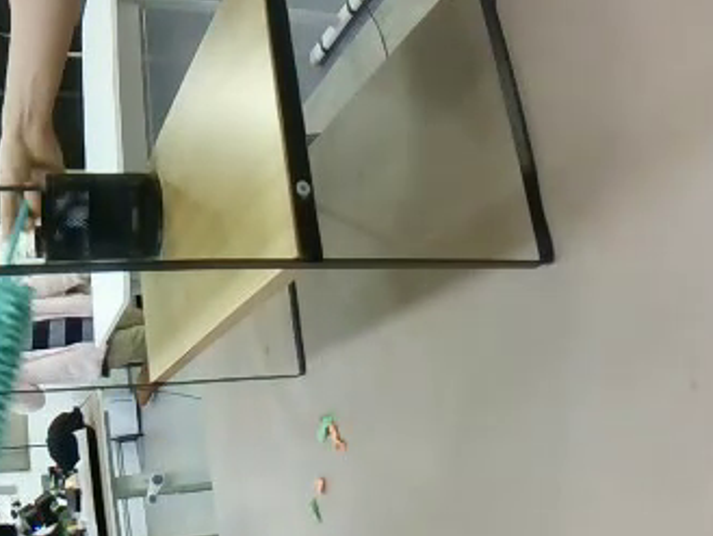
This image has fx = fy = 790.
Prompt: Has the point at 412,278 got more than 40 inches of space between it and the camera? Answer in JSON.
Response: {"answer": false}

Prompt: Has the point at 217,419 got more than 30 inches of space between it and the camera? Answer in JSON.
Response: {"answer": true}

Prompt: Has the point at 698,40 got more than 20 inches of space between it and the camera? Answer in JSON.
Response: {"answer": false}

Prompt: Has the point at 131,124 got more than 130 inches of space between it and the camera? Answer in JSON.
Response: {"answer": false}

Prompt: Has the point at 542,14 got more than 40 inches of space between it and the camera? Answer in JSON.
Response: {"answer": false}

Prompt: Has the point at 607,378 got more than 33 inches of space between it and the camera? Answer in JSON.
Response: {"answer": false}

